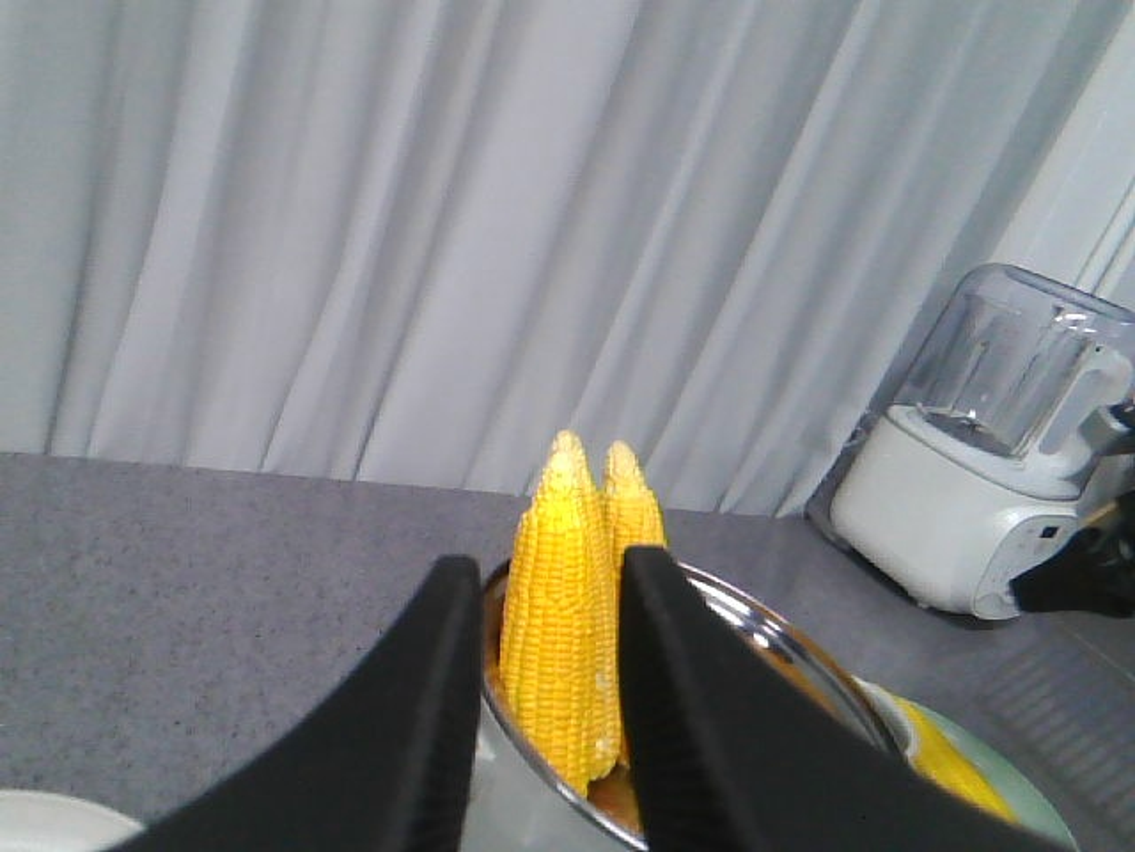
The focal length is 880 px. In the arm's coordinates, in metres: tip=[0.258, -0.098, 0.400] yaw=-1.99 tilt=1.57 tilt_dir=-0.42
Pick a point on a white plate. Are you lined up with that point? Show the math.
White plate: pixel (38, 820)
Going straight down, the gripper lands: below the image
Offset right in the image ≈ -0.121 m
Offset up in the image ≈ 0.190 m
Image right, in the arm's axes = (cos(yaw), sin(yaw)) = (cos(-1.99), sin(-1.99)) = (-0.407, -0.913)
Image up, in the arm's axes = (-sin(yaw), cos(yaw)) = (0.913, -0.407)
Move = offset right × image right + offset up × image up = -0.121 × (-0.407, -0.913) + 0.190 × (0.913, -0.407) = (0.223, 0.033) m
Goal = tip + move = (0.258, -0.098) + (0.223, 0.033) = (0.481, -0.065) m
Distance to move = √(0.223² + 0.033²) = 0.225 m
Lined up (within 0.02 m)? 0.225 ≥ 0.02, so no
